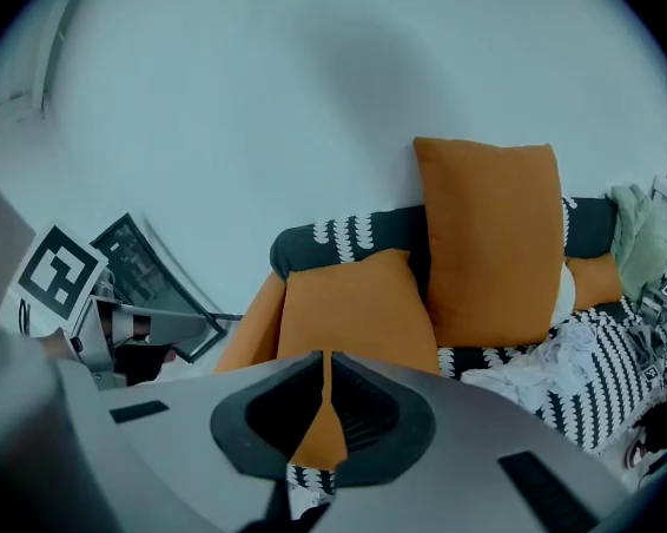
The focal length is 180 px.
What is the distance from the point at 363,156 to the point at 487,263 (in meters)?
0.40

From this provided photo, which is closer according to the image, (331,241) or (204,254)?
(331,241)

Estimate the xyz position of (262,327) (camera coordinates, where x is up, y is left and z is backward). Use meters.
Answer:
(-0.177, 0.206, -0.479)

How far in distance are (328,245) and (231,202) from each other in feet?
1.33

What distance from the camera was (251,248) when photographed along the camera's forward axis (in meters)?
0.71

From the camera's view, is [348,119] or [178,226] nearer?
[348,119]

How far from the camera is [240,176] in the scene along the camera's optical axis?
1.696 ft

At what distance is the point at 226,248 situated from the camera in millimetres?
745

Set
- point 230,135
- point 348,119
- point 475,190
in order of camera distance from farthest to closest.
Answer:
point 230,135, point 348,119, point 475,190

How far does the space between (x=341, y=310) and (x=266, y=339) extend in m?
0.24

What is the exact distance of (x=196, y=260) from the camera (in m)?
0.85

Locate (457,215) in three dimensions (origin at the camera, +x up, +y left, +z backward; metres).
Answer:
(0.109, -0.266, -0.331)

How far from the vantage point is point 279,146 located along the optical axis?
0.45 m

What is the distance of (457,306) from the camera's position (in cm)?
36.1

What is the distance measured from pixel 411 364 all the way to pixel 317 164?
547 millimetres

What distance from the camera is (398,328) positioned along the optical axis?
360 millimetres

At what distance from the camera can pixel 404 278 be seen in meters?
0.43

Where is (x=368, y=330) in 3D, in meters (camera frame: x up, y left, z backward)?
(-0.141, -0.077, -0.376)

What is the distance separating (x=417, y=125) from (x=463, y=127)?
0.13 m

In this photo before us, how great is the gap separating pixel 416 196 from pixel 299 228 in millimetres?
381

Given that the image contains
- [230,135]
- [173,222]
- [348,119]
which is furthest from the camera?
[173,222]

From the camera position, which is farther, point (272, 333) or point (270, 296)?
point (270, 296)

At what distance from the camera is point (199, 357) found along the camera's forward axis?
3.523 feet
